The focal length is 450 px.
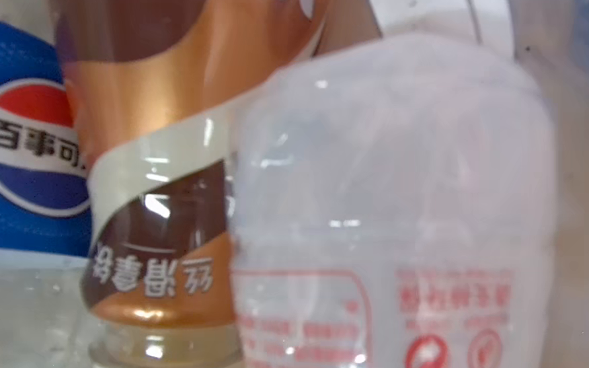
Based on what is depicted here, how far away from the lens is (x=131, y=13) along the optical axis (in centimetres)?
8.5

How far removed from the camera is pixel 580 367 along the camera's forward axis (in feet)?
0.292

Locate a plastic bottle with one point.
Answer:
(392,266)

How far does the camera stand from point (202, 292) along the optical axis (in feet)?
0.304

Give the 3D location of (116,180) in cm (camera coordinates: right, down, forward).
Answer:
(-3.1, 0.0, 9.3)

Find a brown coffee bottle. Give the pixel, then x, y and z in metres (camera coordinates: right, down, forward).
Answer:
(186, 60), at (-0.017, -0.019, 0.085)

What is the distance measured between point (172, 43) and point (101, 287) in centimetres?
4.6

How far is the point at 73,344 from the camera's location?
14.0 cm

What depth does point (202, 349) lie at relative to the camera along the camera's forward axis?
9.5 cm

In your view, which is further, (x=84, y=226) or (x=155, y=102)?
(x=84, y=226)

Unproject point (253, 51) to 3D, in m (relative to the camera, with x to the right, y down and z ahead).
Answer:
(-0.006, -0.022, 0.086)

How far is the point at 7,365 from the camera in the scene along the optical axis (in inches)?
5.76

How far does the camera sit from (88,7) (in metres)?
0.088

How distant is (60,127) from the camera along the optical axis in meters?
0.108

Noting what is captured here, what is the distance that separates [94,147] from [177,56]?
2.4 cm

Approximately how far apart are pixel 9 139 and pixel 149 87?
33mm
